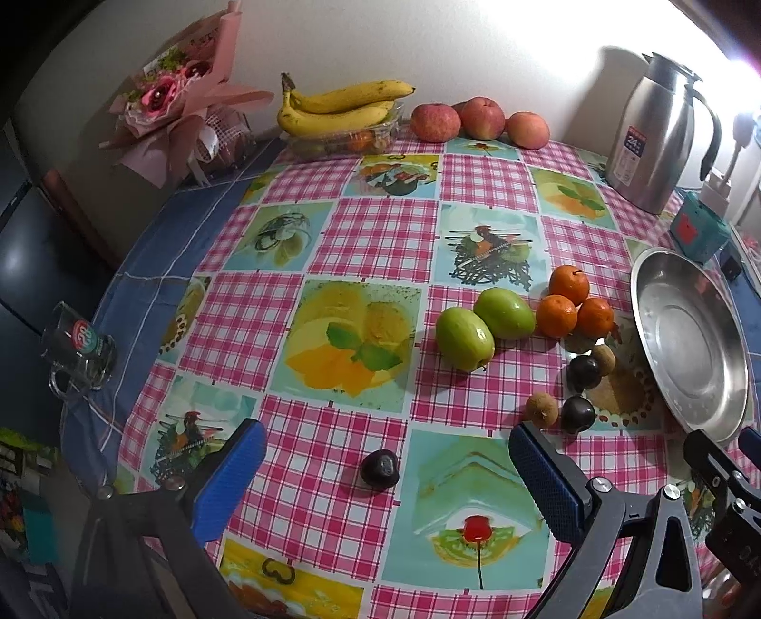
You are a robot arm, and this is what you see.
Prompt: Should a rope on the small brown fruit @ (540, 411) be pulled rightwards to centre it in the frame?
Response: No

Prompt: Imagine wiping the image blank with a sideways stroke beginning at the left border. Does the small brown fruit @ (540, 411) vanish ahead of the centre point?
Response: No

